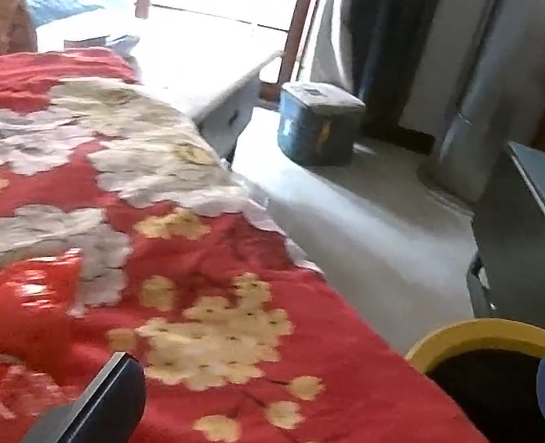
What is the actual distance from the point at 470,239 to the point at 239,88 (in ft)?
3.040

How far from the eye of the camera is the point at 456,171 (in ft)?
5.785

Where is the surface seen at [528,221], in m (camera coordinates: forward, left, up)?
(0.962, -0.562, 0.001)

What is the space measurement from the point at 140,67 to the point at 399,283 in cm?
88.3

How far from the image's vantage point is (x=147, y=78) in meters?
1.039

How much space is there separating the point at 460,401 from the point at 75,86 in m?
0.520

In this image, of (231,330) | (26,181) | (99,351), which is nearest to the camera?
(99,351)

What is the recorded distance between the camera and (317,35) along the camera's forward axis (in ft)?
6.176

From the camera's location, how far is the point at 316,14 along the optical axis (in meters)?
1.910

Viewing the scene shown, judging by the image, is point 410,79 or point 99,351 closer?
point 99,351

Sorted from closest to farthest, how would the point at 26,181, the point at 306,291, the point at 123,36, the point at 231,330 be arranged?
the point at 231,330 → the point at 306,291 → the point at 26,181 → the point at 123,36

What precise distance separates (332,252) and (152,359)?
1.159m

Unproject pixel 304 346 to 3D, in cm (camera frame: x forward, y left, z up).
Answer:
(25.9, -1.7, -6.9)

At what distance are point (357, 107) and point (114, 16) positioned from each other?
36.90 inches

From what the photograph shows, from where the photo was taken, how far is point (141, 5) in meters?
2.183

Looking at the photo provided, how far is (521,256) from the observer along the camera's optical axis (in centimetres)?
95.9

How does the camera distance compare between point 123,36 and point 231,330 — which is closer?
point 231,330

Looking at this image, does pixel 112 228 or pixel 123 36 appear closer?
pixel 112 228

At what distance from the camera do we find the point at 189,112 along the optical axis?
3.040ft

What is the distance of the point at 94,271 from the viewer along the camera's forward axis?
10.76 inches

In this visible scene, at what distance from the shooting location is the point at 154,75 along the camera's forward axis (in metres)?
1.065

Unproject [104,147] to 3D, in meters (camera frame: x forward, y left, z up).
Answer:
(0.390, 0.143, 0.062)

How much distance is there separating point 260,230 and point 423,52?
1.796m
